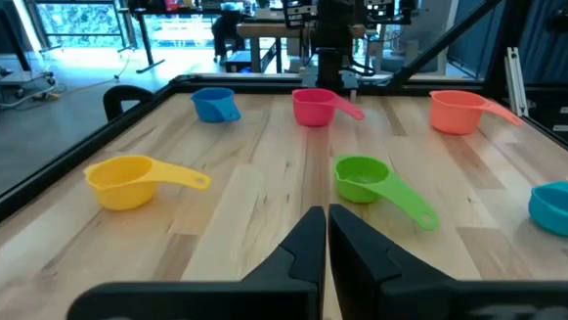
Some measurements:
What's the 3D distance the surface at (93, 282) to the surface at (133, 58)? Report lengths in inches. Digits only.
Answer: 179.1
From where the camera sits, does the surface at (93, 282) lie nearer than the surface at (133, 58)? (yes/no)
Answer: yes
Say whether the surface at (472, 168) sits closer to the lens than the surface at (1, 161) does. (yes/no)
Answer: yes
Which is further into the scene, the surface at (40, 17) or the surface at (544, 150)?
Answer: surface at (40, 17)
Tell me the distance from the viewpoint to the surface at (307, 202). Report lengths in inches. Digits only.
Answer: 15.3
